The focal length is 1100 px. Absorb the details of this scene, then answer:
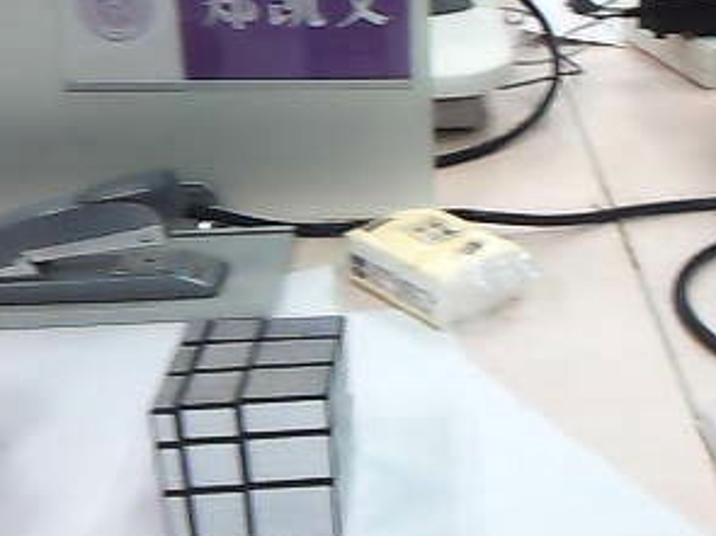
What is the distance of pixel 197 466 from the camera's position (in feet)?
1.23

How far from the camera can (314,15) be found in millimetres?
572

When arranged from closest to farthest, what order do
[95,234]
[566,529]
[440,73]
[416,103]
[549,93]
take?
[566,529] < [95,234] < [416,103] < [440,73] < [549,93]

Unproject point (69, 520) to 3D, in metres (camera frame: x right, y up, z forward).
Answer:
(-0.099, -0.087, 0.412)

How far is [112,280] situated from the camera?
0.55m

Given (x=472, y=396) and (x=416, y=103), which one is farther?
(x=416, y=103)

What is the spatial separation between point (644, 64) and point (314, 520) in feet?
2.00

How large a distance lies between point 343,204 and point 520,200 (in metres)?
0.11

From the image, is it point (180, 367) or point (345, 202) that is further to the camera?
point (345, 202)

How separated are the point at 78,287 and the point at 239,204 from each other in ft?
0.36

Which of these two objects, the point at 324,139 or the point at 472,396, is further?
the point at 324,139

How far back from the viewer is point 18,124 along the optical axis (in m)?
0.61

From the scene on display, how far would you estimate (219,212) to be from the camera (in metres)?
0.62

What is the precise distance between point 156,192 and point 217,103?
0.278 ft

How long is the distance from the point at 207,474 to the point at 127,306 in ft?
0.61

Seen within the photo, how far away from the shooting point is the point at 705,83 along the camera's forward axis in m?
0.81

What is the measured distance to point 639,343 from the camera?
491mm

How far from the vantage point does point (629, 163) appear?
0.69m

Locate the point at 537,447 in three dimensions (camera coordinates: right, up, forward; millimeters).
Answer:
(69, -69, 427)

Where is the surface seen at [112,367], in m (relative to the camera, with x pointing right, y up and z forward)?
(-0.105, -0.042, 0.504)

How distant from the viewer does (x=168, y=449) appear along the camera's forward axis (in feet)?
1.22

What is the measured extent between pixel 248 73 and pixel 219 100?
0.073 ft

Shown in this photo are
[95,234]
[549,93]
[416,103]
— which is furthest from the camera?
[549,93]
